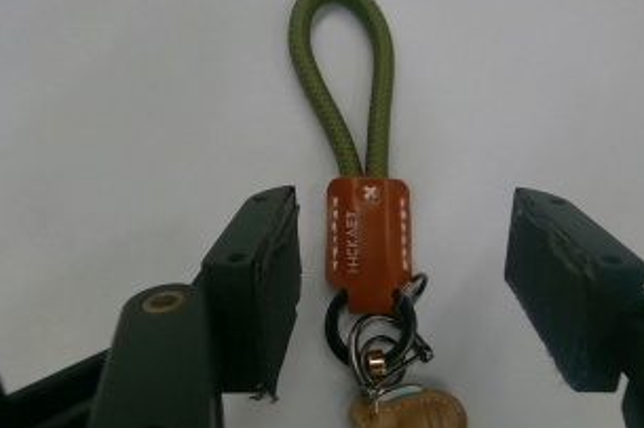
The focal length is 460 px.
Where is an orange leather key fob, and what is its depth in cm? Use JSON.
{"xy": [368, 201], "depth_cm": 13.4}
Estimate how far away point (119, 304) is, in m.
0.14
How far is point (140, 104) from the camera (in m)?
0.14
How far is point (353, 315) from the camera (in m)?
0.14
